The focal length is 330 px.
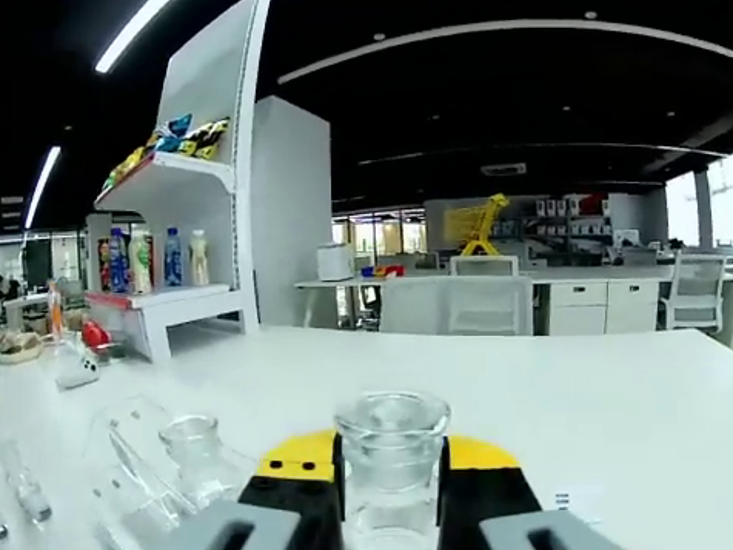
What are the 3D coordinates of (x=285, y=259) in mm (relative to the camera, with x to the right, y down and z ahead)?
(-763, -145, 3000)

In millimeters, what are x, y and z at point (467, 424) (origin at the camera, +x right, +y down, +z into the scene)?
(137, 208, 401)

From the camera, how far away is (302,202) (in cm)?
322.9

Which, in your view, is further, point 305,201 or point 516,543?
point 305,201

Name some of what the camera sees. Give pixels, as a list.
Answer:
- table [658, 446]

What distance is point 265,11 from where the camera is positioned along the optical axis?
0.932m

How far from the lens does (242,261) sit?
3.203 ft

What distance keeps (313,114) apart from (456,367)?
3.550 m

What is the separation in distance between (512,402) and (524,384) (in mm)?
79

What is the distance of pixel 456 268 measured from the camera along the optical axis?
81.20 inches

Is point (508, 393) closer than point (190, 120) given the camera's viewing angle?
Yes

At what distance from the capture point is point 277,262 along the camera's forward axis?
2.900 m

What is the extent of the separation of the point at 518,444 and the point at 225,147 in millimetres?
1101

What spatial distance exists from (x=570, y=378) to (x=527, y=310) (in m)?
0.365

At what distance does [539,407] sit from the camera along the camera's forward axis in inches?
16.07

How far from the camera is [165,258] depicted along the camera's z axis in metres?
1.036

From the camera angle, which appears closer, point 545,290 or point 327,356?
point 327,356

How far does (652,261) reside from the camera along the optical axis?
9.213 feet
